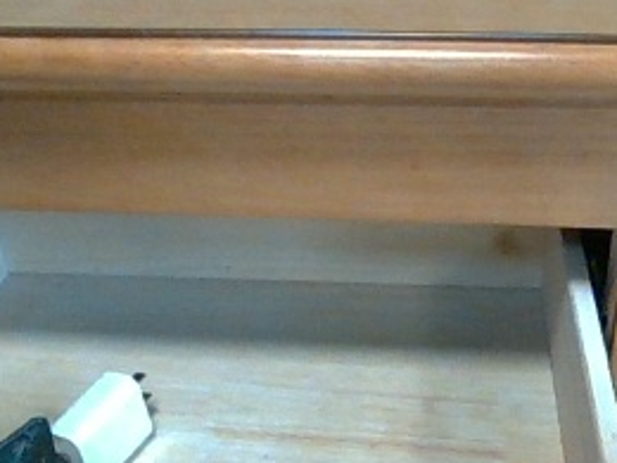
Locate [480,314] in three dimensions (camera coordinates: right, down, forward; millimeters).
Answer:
(98, 47, 532)

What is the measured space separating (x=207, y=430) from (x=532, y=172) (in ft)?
0.663

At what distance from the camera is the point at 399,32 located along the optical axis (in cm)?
38.2

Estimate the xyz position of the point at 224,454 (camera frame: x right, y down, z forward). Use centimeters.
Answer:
(-4.0, 10.6, 45.2)

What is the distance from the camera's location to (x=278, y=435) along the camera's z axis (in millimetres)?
461

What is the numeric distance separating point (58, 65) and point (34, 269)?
227 mm

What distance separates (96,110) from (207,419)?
164 mm

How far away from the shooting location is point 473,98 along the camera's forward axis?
38.1 centimetres

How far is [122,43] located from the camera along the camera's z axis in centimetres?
39.0

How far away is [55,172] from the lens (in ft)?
1.415

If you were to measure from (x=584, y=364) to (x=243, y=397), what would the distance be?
0.585ft

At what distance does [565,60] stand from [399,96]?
0.067 metres

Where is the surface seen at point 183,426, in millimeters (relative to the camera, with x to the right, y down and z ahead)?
(-61, 97, 472)

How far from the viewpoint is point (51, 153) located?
426mm

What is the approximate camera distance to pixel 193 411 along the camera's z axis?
0.479 metres

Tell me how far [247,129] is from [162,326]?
0.173 m

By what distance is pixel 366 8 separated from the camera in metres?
0.406

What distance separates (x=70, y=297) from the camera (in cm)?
56.7
